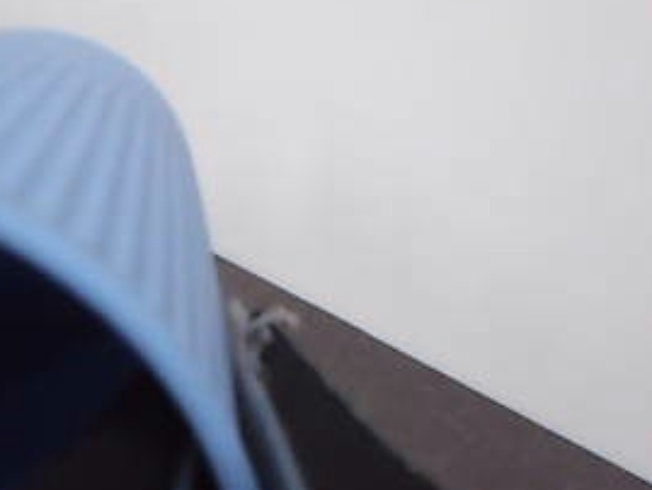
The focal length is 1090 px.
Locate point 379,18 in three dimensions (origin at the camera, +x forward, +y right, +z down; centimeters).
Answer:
(79.3, 4.0, -16.6)

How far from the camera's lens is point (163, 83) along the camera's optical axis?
0.860 m

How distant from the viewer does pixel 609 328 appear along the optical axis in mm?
854

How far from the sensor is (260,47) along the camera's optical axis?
826mm

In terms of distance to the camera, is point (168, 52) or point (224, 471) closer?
point (224, 471)

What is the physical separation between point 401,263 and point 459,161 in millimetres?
101

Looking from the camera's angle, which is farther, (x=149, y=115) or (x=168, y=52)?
(x=168, y=52)

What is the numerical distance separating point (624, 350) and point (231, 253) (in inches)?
12.45

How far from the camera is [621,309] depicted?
0.844 metres

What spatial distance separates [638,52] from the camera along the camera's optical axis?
758 millimetres

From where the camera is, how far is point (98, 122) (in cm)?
16.7

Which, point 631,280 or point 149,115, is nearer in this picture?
point 149,115

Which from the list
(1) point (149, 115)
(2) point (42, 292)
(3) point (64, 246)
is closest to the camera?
(3) point (64, 246)

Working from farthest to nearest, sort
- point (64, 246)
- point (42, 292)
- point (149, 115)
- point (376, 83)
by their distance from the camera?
point (376, 83)
point (149, 115)
point (42, 292)
point (64, 246)

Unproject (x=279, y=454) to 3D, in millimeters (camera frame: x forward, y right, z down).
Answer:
(97, -4, 18)

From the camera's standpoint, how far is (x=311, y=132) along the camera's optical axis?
849mm

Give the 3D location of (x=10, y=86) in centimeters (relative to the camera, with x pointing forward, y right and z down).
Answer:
(15.3, -4.5, -2.3)

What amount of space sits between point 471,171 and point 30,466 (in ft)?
2.201

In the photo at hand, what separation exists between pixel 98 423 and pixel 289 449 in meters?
0.018

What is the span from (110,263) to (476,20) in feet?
2.323

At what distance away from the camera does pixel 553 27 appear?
766mm

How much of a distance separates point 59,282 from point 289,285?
2.382ft

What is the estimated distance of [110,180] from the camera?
13.1 cm
